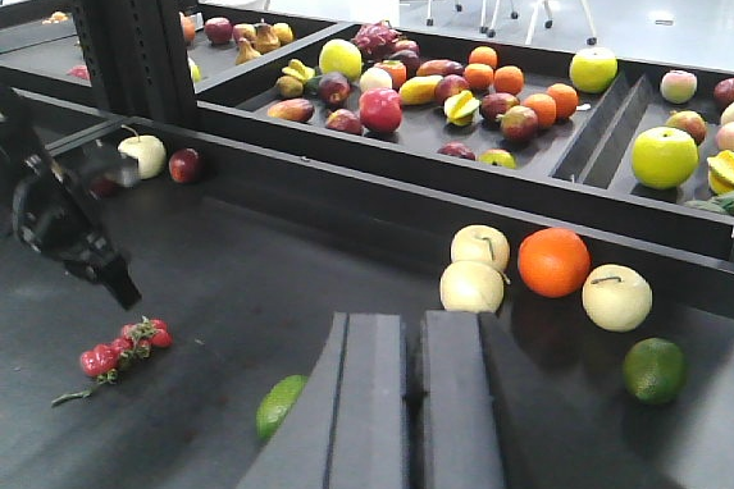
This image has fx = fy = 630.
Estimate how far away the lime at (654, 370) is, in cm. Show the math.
Actual span ~ 7.0 cm
Edge pixels: (654, 338), (654, 403)
Span in the image = 403 - 338 = 65 px
Depth = focal length * actual span / span in the image = 630 * 7.0 / 65 = 67.8 cm
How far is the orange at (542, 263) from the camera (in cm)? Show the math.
Actual span ~ 9.2 cm
Edge pixels: (518, 263), (589, 263)
Span in the image = 589 - 518 = 71 px
Depth = focal length * actual span / span in the image = 630 * 9.2 / 71 = 81.6 cm
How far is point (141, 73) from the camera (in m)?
1.20
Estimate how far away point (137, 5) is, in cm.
113.1
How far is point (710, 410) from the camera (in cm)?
69.2
